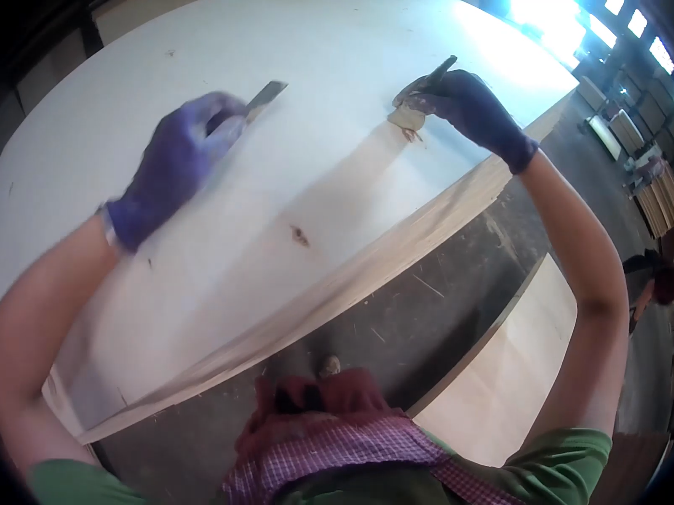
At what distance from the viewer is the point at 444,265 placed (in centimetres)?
155.8

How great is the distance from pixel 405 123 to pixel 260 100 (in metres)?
0.161

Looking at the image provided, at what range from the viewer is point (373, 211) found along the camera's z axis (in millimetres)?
232

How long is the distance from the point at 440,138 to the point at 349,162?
12.8 centimetres

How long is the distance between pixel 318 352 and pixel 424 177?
4.215 feet

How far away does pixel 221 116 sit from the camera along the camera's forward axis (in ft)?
0.639

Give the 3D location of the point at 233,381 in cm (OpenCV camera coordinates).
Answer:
(-56.6, 71.2, 121.9)

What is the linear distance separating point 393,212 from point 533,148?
15.8cm

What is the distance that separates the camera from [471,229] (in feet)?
5.513

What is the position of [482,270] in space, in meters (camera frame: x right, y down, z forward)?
(1.012, 0.130, 1.594)

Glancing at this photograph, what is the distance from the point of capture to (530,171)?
7.39 inches

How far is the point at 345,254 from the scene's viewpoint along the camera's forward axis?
0.709 ft

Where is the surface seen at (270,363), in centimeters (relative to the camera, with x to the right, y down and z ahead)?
(-36.2, 60.8, 129.0)

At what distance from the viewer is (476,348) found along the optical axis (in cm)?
118.8

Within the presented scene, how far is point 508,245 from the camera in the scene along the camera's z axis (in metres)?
1.669

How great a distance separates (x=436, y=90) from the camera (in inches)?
8.58

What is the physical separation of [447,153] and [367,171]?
4.25 inches

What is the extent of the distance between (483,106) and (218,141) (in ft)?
0.819
